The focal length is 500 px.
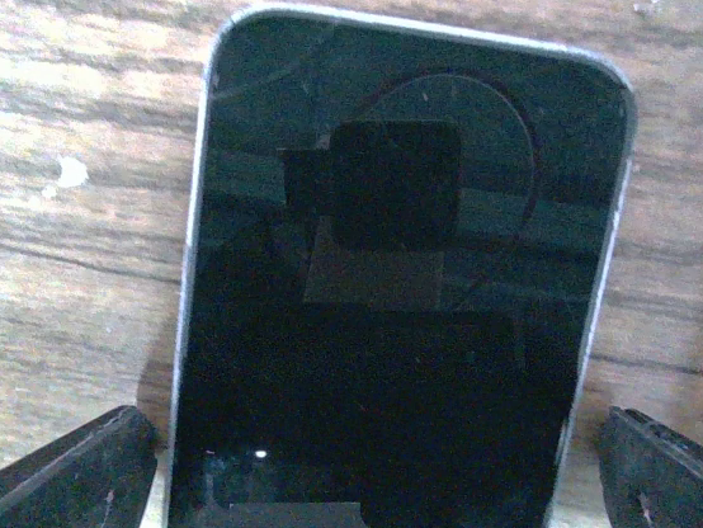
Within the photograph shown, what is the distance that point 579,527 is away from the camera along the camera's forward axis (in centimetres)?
9.9

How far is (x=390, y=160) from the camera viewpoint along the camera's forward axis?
8.1cm

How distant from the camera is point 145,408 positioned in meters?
0.098

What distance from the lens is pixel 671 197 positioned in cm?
8.7

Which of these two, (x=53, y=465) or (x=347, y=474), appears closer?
(x=53, y=465)

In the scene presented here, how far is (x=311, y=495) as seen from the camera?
92 millimetres

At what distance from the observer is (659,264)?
8.9 centimetres

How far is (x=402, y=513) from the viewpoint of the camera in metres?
0.093

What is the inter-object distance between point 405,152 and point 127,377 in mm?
68

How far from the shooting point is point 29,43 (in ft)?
0.287

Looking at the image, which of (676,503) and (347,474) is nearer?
(676,503)

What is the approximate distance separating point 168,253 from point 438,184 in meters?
0.051

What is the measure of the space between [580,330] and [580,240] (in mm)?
16

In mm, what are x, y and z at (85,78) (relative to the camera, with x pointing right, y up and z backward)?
(-47, 33, -88)

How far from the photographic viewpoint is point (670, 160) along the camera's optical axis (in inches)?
3.37

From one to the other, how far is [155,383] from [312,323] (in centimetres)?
3.6

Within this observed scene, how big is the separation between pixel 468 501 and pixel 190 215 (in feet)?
0.240

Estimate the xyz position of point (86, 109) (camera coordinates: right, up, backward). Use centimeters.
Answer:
(-4.7, 2.7, -8.9)

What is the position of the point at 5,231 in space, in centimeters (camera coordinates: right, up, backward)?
(-6.4, 0.6, -9.3)

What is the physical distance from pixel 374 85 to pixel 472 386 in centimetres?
5.4

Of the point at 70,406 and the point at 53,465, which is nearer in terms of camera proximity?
the point at 53,465
